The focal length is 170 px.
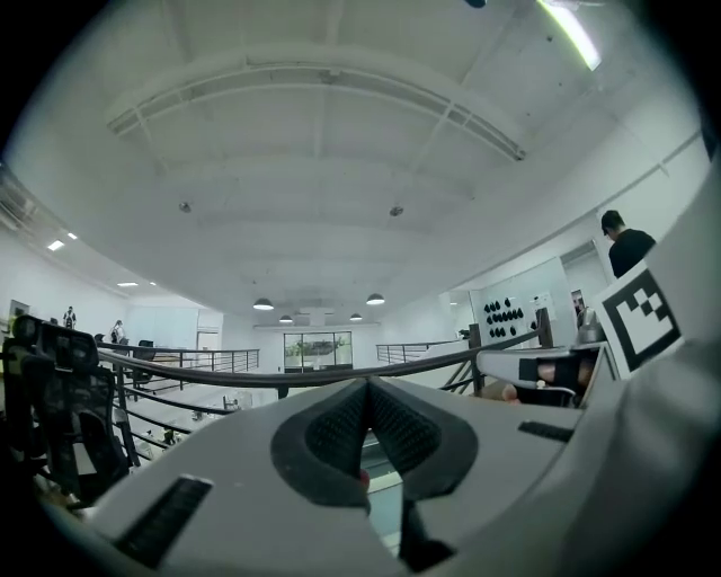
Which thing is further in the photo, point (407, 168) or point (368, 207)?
point (368, 207)

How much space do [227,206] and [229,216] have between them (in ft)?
0.754

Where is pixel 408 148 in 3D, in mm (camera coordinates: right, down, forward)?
(612, -1989, 1874)

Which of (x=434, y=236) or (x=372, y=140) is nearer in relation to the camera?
(x=372, y=140)

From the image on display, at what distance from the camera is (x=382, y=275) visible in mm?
5015

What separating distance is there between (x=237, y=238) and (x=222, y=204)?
848mm

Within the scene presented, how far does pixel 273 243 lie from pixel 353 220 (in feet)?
5.804

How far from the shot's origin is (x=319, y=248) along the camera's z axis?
3.685 meters

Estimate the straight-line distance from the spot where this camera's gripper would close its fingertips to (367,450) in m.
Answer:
0.614

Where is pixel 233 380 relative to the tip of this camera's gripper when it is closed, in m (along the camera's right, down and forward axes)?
(-0.705, 0.415, 0.616)

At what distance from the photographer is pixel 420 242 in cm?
393.6

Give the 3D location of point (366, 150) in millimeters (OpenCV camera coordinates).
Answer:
(42, -1930, 1900)

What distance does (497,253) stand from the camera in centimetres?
235.6

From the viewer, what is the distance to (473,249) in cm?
277.2

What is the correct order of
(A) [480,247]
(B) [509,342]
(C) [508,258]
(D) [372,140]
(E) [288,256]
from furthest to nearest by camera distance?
(E) [288,256]
(A) [480,247]
(C) [508,258]
(D) [372,140]
(B) [509,342]

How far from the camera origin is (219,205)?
7.106 ft

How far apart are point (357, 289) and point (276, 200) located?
3.466 metres

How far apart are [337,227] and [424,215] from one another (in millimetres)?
1752

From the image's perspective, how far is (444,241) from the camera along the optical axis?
3.376 metres

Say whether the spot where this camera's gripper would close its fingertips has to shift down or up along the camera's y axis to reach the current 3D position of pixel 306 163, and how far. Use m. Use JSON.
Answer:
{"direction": "up", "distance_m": 1.866}

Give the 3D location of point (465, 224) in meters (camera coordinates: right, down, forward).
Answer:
(1.964, -1.320, 2.861)

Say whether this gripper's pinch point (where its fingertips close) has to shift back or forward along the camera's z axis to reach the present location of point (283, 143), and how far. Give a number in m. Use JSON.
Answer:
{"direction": "forward", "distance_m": 1.529}

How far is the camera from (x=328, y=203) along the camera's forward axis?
2695 mm

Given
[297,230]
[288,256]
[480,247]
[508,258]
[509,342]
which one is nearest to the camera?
[509,342]

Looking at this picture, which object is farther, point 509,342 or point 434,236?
point 434,236

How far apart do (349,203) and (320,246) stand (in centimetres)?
125.2

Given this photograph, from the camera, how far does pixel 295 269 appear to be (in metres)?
4.220
